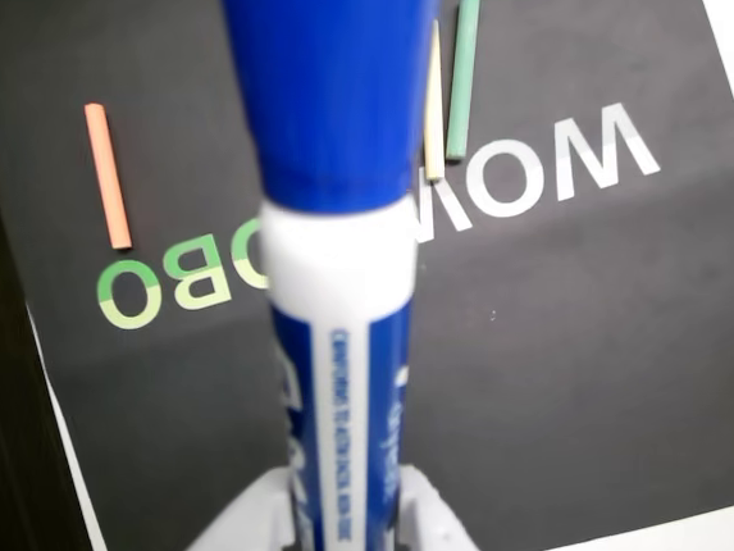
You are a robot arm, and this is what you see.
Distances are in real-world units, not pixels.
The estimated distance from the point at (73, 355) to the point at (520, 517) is 0.268 meters.
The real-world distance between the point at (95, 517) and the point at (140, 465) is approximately 0.044 meters.
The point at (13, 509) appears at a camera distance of 1.003 meters.
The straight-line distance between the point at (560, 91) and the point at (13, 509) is 1.357 meters.
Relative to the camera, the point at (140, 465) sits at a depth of 0.259 meters.
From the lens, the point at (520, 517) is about 0.240 meters away.
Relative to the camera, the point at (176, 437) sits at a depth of 0.256 meters.
